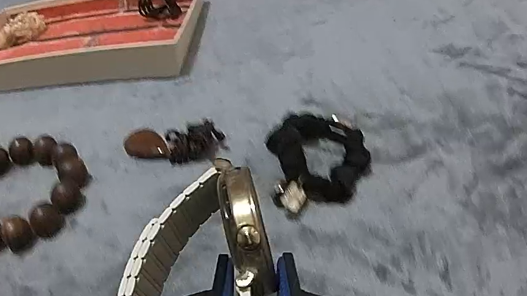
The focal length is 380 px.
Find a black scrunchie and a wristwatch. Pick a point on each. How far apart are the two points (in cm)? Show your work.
Black scrunchie: at (299, 129), depth ≈ 23.4 cm
Wristwatch: at (225, 190), depth ≈ 12.2 cm
Offset across the image ≈ 5.1 cm
Depth offset = 23.4 − 12.2 = 11.2 cm
Distance = √(offset across the image² + depth offset²) = √(5.1² + 11.2²) = 12.3 cm
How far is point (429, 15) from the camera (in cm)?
36.2
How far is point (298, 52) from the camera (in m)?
0.34
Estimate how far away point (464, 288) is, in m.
0.17
